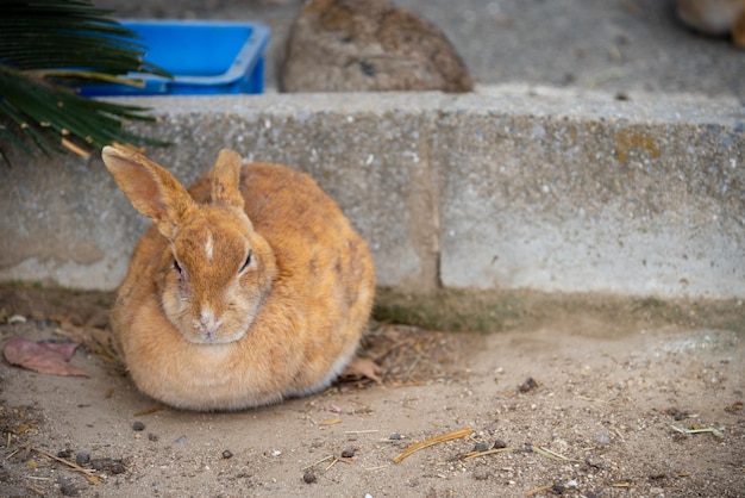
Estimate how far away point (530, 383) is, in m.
3.783
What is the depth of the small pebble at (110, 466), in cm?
324.4
